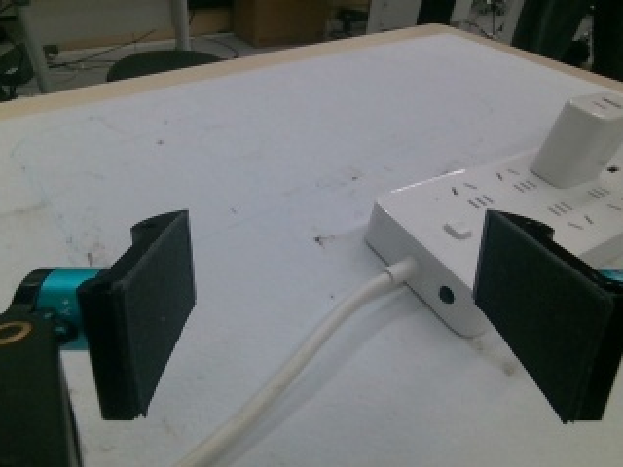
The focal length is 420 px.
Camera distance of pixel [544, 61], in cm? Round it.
65 cm
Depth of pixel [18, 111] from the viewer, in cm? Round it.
34 cm
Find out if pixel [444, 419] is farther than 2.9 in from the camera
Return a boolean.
True
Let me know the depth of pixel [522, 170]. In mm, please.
288 mm
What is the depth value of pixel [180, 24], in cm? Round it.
191 cm
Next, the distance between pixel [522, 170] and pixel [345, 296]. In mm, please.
160 mm
